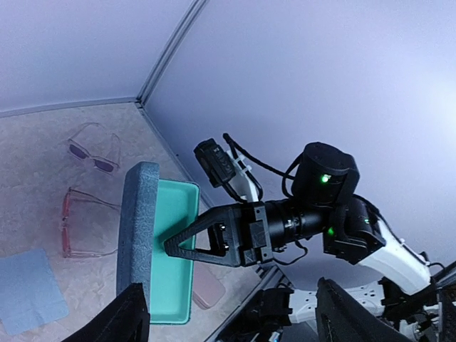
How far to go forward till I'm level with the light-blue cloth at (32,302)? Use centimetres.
11

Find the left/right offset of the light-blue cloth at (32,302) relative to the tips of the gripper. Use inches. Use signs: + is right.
-13

